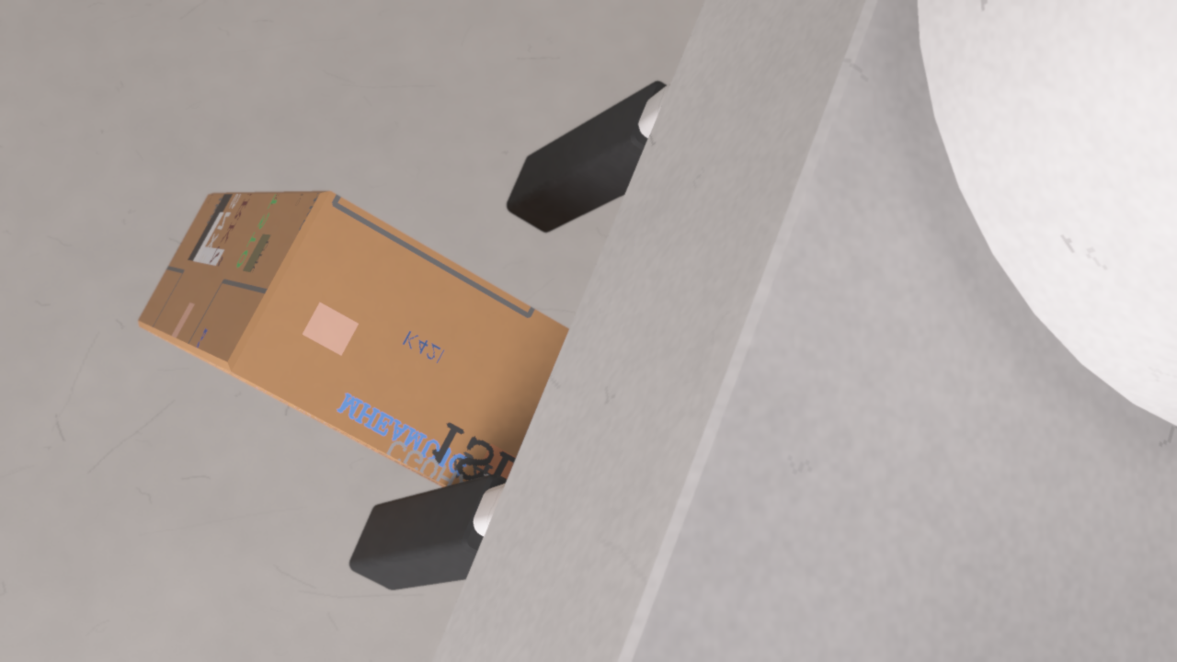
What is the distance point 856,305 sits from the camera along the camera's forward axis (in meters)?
0.128

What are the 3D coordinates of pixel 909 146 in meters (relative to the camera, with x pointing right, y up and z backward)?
(0.022, 0.013, -0.133)

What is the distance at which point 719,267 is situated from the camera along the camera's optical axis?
0.436 feet

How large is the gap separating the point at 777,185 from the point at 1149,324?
26 millimetres

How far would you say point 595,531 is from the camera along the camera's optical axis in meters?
0.129

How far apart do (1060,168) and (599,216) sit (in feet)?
2.361

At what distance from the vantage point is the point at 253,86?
0.920 meters

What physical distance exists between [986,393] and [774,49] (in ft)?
0.103

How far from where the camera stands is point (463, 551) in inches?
8.84

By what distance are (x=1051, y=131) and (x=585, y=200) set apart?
14.6 centimetres

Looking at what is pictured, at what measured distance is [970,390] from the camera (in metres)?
0.132

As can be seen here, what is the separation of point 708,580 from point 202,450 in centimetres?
63.9

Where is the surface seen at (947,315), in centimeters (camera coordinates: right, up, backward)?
(2.5, 0.1, -13.2)

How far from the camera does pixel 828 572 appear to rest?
124 mm

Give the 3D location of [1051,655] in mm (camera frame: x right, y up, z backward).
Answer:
(32, -22, -131)

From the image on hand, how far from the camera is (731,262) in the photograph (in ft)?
0.432

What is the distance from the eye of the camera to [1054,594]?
13.2 cm

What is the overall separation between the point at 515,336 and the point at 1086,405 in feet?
0.377
